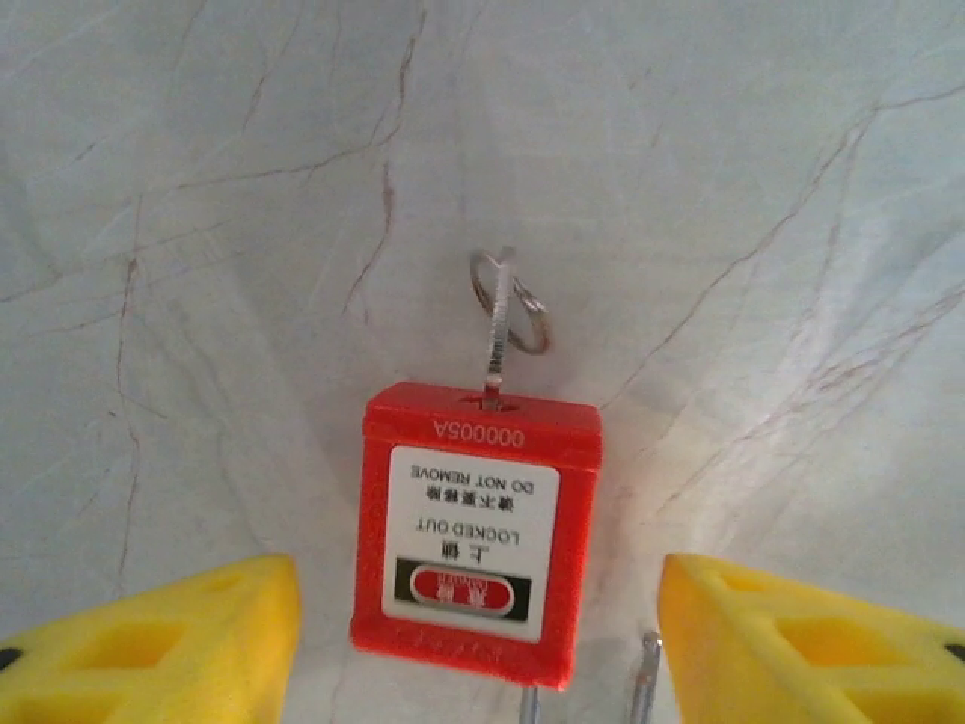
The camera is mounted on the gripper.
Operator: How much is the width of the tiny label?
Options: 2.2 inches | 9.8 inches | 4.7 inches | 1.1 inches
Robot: 1.1 inches
